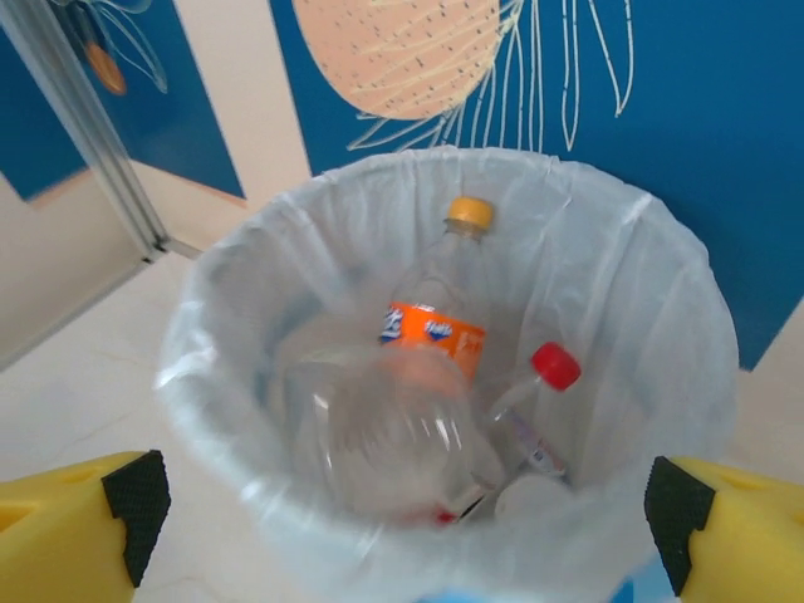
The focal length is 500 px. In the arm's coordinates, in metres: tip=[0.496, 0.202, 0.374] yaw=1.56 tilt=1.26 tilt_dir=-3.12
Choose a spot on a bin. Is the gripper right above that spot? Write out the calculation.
Bin: pixel (239, 251)
Spot straight below the gripper: (426, 599)
Offset right in the picture: about -0.106 m
Offset up in the picture: about 0.184 m
Picture right, in the arm's axes = (cos(yaw), sin(yaw)) = (cos(1.56), sin(1.56)) = (0.011, 1.000)
Picture up, in the arm's axes = (-sin(yaw), cos(yaw)) = (-1.000, 0.011)
Move = offset right * picture right + offset up * picture up = -0.106 * (0.011, 1.000) + 0.184 * (-1.000, 0.011) = (-0.185, -0.104) m
New position = tip + move = (0.496, 0.202) + (-0.185, -0.104) = (0.311, 0.098) m
Distance to move = sqrt((-0.185)^2 + (-0.104)^2) = 0.212 m
Lined up (within 0.02 m)? 0.212 >= 0.02, so no
